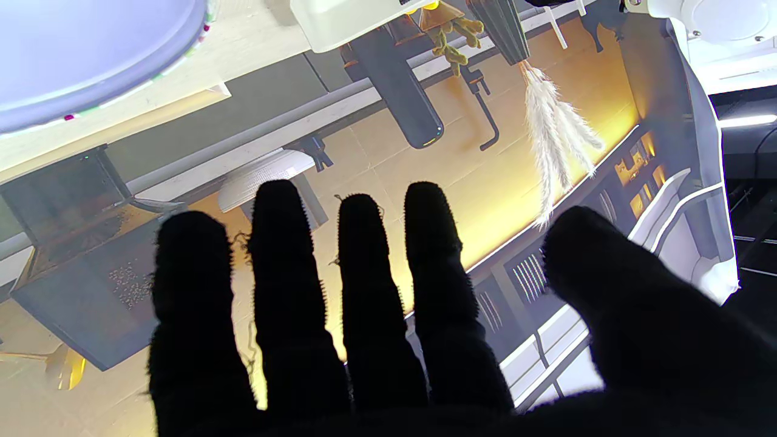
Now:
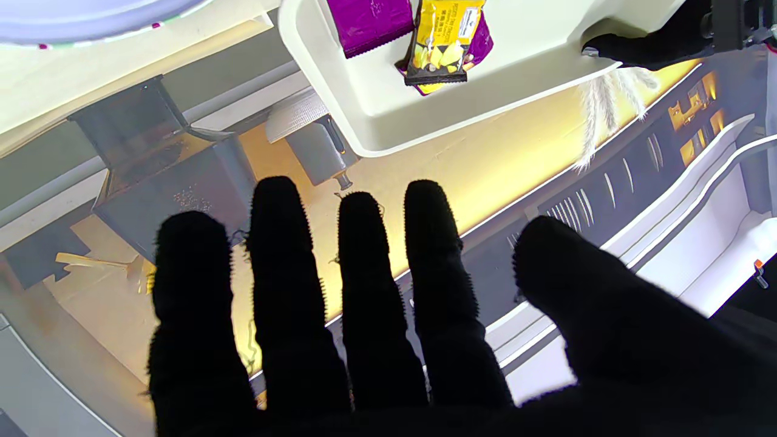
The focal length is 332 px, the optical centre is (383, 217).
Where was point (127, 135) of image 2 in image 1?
[60, 208]
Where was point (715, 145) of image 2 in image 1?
[661, 198]
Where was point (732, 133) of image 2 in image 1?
[674, 186]
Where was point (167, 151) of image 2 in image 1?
[105, 224]
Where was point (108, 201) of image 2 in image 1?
[31, 283]
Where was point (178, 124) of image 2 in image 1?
[121, 195]
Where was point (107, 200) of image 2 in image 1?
[30, 282]
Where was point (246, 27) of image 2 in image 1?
[203, 97]
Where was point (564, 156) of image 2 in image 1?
[525, 215]
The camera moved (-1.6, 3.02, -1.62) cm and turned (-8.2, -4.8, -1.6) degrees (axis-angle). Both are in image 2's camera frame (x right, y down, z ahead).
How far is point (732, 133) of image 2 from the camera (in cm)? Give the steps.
Same point in image 1: (674, 186)
Lens distortion: too large to triangulate
Depth ≈ 90.0 cm
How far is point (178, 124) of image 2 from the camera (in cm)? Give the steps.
Same point in image 1: (121, 195)
Lens distortion: small
With the camera's turn undone = (121, 195) rotated by (8.2, 4.8, 1.6) degrees = (160, 143)
Shift in y = 143 - 124 = 19 px
Pixels from centre = 143 - 217 = -74 px
Depth = (focal length * move down - pixels from centre * move ahead) / shift = (332 * 3.02 - (-74) * (-1.62)) / 19 = (1002.64 - 119.88) / 19 = 882.76 / 19 = 46.5 cm
